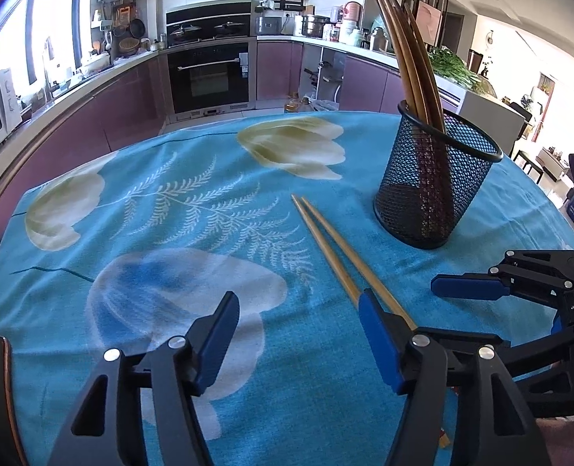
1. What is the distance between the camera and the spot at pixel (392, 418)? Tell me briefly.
The depth of the spot at pixel (392, 418) is 9.4 cm.
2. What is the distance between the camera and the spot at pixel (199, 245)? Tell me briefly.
The depth of the spot at pixel (199, 245) is 16.8 cm.
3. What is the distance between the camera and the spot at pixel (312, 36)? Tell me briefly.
The depth of the spot at pixel (312, 36) is 152.5 cm.
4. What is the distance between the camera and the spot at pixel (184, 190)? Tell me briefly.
The depth of the spot at pixel (184, 190) is 20.6 cm.
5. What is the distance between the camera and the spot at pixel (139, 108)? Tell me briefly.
The depth of the spot at pixel (139, 108) is 122.8 cm.
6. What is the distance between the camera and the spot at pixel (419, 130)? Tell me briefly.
The depth of the spot at pixel (419, 130) is 12.6 cm.
